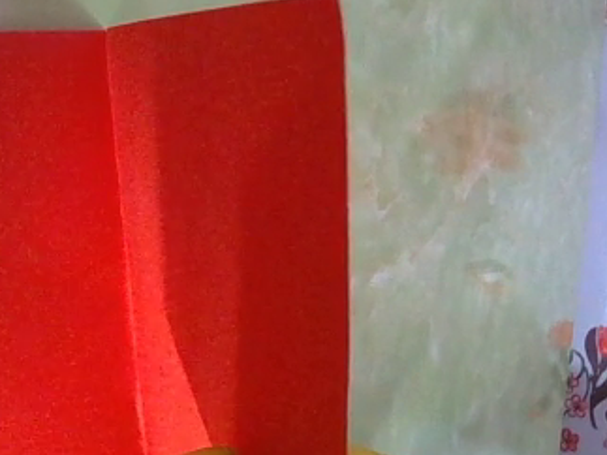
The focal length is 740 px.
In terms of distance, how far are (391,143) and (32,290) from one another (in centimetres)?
16.2

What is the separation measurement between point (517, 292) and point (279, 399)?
1.269 feet

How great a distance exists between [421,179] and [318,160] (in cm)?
23.2

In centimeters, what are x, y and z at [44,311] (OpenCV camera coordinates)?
(-4.8, 1.5, 13.5)

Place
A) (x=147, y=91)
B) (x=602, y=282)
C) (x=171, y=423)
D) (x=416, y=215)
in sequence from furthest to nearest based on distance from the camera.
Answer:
1. (x=602, y=282)
2. (x=416, y=215)
3. (x=171, y=423)
4. (x=147, y=91)

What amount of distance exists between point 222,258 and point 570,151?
0.486 m

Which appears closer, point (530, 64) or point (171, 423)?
point (171, 423)

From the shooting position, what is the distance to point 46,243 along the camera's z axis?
0.134 meters

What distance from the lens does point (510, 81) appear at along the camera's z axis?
1.268ft

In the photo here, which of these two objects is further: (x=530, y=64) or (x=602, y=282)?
(x=602, y=282)

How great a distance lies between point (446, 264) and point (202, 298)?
0.238 meters

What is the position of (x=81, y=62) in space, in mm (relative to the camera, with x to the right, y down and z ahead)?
(-42, -31, 136)

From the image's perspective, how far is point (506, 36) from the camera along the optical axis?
375mm

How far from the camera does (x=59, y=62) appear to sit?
5.21 inches

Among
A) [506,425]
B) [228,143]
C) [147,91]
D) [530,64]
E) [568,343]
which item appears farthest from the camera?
[568,343]

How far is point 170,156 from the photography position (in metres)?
0.113

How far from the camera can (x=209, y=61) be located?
9.1 centimetres

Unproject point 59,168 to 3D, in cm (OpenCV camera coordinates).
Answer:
(-4.5, -1.1, 13.4)

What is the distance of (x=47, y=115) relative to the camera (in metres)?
0.131

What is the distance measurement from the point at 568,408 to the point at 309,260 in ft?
2.178

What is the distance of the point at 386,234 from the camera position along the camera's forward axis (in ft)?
0.888

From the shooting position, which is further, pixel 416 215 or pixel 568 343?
pixel 568 343

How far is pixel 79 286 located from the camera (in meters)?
0.141
